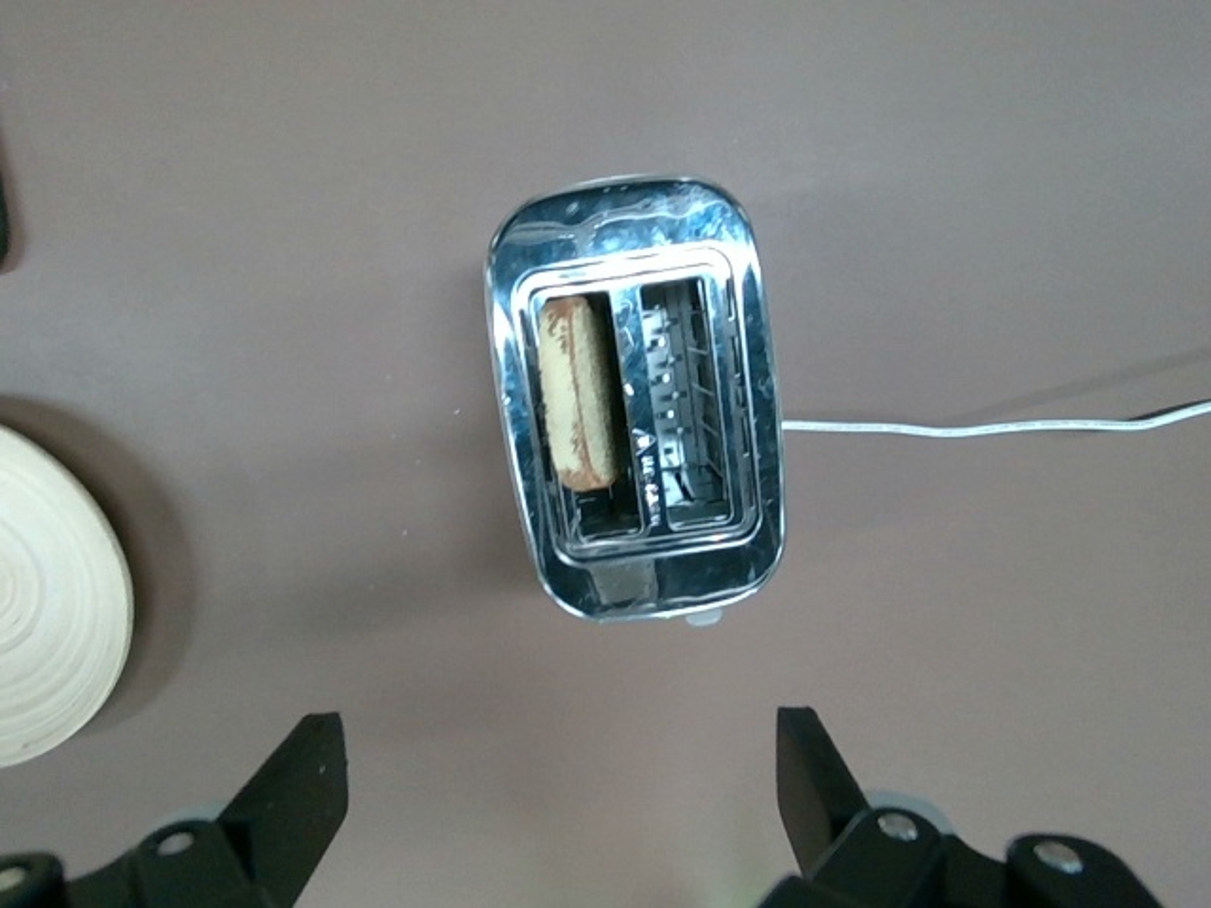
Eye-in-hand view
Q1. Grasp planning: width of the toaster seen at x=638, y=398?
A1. About 15.2 cm.

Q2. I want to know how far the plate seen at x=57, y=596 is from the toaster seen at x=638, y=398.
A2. Roughly 52.1 cm in a straight line.

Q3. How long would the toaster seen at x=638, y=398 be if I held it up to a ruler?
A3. Estimated 24.6 cm.

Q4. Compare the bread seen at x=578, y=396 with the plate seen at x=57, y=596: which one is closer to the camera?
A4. The bread is in front.

